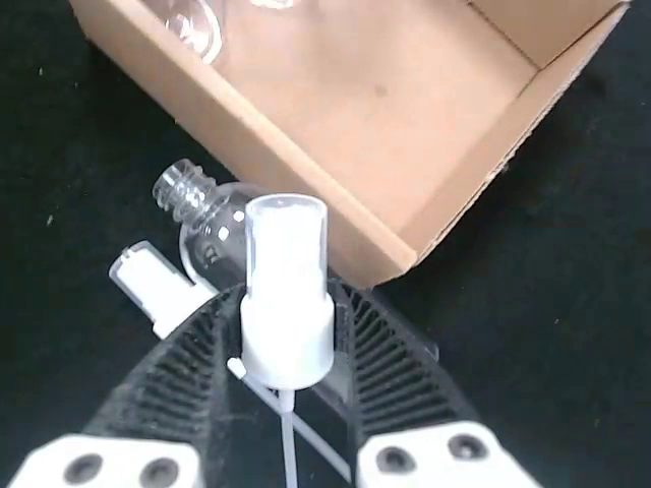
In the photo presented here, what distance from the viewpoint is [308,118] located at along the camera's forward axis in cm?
19.8

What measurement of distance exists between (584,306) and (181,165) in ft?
0.60

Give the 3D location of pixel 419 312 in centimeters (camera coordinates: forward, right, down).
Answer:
(19.2, 4.1, 3.1)

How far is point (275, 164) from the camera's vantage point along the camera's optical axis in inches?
5.67

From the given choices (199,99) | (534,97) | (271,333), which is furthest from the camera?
(534,97)

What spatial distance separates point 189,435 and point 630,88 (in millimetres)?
271

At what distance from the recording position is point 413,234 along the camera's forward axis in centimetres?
17.4

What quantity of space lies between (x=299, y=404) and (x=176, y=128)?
0.12 metres

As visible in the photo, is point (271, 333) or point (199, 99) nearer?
point (271, 333)

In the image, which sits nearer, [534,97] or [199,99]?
[199,99]

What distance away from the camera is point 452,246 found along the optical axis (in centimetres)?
20.2

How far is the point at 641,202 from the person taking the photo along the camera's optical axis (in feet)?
0.75

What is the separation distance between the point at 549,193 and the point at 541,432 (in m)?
0.11

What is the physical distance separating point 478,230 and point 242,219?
109mm

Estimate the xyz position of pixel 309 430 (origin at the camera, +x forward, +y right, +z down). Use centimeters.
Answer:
(17.2, -0.4, 7.2)

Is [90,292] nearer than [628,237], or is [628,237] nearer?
[90,292]

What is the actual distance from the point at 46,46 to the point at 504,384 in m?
0.23

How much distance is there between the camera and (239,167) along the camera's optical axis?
0.568 ft

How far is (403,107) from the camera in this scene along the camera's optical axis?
20.8 cm

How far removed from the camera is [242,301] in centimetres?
11.7

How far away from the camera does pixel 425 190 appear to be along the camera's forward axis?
0.20 meters

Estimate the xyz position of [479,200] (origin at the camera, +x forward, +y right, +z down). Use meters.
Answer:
(0.209, 0.072, -0.017)

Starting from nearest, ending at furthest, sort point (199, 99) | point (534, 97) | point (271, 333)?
point (271, 333) < point (199, 99) < point (534, 97)
